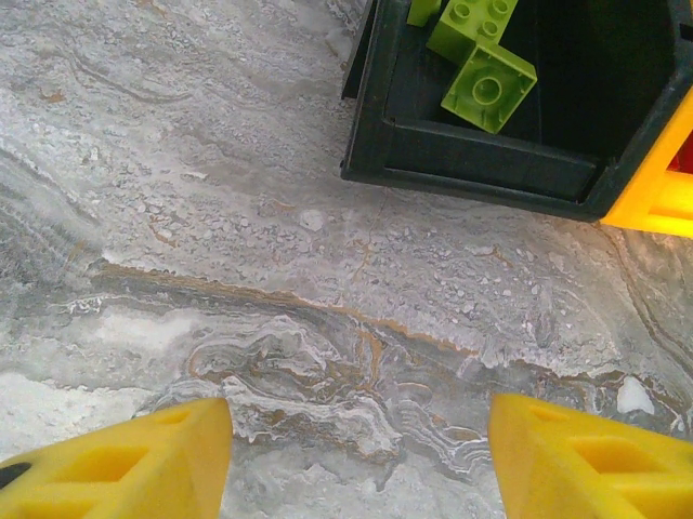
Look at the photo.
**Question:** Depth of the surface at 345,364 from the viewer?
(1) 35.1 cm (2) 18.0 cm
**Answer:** (2) 18.0 cm

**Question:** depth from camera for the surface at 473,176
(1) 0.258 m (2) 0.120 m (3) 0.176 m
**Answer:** (3) 0.176 m

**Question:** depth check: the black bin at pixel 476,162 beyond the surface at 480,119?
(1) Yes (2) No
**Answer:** (2) No

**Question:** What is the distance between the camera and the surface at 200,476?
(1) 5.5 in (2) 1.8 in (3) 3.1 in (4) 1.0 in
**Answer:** (3) 3.1 in

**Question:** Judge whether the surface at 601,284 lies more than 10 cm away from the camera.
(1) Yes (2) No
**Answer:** (1) Yes

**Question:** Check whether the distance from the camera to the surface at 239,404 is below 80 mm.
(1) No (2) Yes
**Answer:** (1) No

